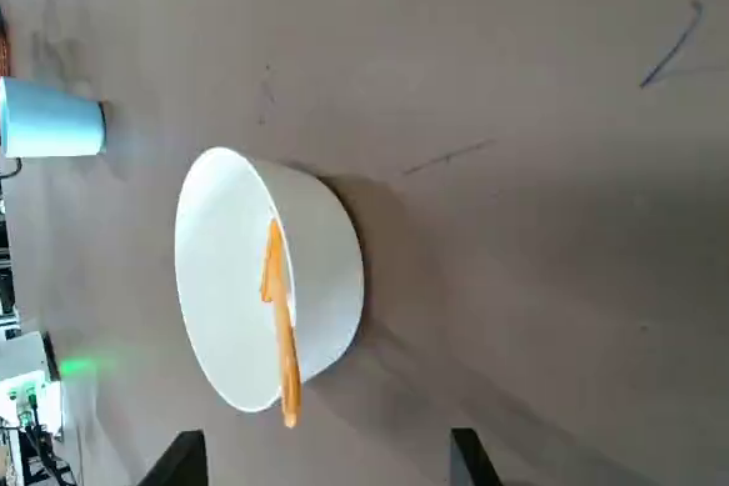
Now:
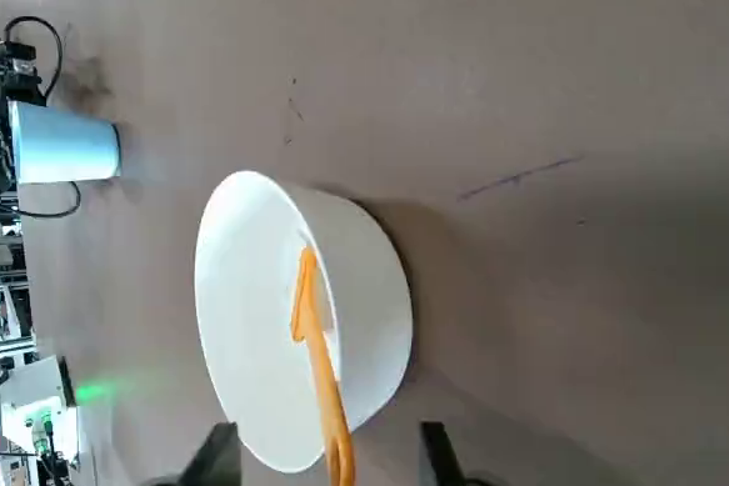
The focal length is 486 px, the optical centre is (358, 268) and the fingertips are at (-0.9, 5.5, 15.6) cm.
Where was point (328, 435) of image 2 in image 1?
[283, 372]
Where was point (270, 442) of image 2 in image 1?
[239, 389]
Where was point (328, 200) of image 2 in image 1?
[293, 175]
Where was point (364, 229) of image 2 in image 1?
[324, 202]
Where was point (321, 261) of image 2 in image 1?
[282, 228]
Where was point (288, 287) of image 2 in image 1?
[259, 257]
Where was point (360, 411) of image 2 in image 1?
[317, 361]
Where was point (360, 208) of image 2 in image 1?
[322, 183]
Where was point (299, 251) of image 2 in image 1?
[268, 223]
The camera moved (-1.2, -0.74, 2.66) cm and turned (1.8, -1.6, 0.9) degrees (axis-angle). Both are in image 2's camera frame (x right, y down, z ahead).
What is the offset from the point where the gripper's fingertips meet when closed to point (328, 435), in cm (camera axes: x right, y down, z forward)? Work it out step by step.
Match in image 1: (283, 372)
Lens distortion: small
With the camera's turn undone = (283, 372) rotated by (-1.8, 1.6, -0.9) degrees = (298, 389)
Parallax in y = 389 − 435 = -46 px
Pixels from centre = 389 − 268 = 121 px
Depth = (focal length × move down − pixels from centre × move ahead) ÷ parallax = (486 × (-0.74) − 121 × 2.66) ÷ (-46) = (-359.64 − 321.86) ÷ (-46) = -681.5 ÷ (-46) = 14.8 cm
Right of the camera = (x − centre x) × depth ÷ focal length = (328 − 358) × 14.8 ÷ 486 = -0.9 cm
Down from the camera = (y − centre y) × depth ÷ focal length = (435 − 268) × 14.8 ÷ 486 = 5.1 cm
Offset = (right, down, depth) − fingertips = (-0.9, 5.1, 14.8) − (-0.9, 5.5, 15.6) = (0.0, -0.4, -0.8) cm
Between the fingers? yes
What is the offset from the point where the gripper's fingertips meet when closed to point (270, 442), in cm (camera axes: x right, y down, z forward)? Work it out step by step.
Match in image 1: (239, 389)
Lens distortion: small
With the camera's turn undone = (239, 389) rotated by (-1.8, 1.6, -0.9) degrees = (254, 406)
Parallax in y = 406 − 442 = -36 px
Pixels from centre = 406 − 268 = 138 px
Depth = (focal length × move down − pixels from centre × move ahead) ÷ parallax = (486 × (-0.74) − 138 × 2.66) ÷ (-36) = (-359.64 − 367.08) ÷ (-36) = -726.72 ÷ (-36) = 20.2 cm
Right of the camera = (x − centre x) × depth ÷ focal length = (270 − 358) × 20.2 ÷ 486 = -3.7 cm
Down from the camera = (y − centre y) × depth ÷ focal length = (442 − 268) × 20.2 ÷ 486 = 7.2 cm
Offset = (right, down, depth) − fingertips = (-3.7, 7.2, 20.2) − (-0.9, 5.5, 15.6) = (-2.8, 1.7, 4.6) cm
Between the fingers? no
